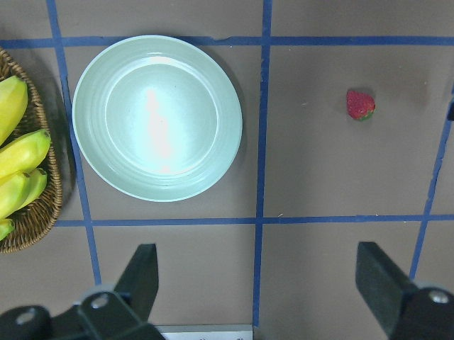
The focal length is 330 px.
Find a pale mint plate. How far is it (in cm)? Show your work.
Location: (158, 122)
Edges: (73, 118), (241, 118)
Span in pixels = 241 - 73 = 168 px
Physical span ≈ 19.6 cm
Depth = focal length · physical span / span in pixels = 330 · 19.6 / 168 = 38.5 cm
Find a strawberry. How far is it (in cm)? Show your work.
Location: (360, 103)
Edges: (346, 103), (374, 110)
Span in pixels = √((374 - 346)² + (110 - 103)²) = 29 px
Physical span ≈ 3.2 cm
Depth = focal length · physical span / span in pixels = 330 · 3.2 / 29 = 36.4 cm
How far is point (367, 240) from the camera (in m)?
0.486
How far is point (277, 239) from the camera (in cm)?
48.1
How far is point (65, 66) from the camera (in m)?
0.387
